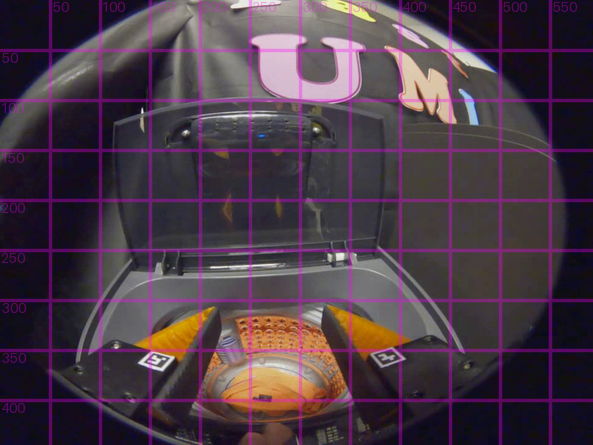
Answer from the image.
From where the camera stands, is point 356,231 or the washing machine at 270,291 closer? From the camera's viewpoint, the closer of point 356,231 and the washing machine at 270,291 is the washing machine at 270,291.
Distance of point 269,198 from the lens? From the viewpoint of this photo, point 269,198 is 254mm away.
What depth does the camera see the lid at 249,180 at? The camera is separated from the lid at 249,180 by 239mm.
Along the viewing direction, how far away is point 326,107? The estimated depth of point 326,107 from the camera is 221mm.
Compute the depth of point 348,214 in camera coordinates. Point 348,214 appears at a camera distance of 287mm.
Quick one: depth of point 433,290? The camera sees point 433,290 at a depth of 241mm.
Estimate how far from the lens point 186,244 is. Relative to the camera, point 186,244 sits at a depth of 251mm.
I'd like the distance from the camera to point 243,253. The depth at point 243,253 is 272mm.
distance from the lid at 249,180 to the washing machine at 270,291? The segment joining the lid at 249,180 and the washing machine at 270,291 has a length of 163mm.
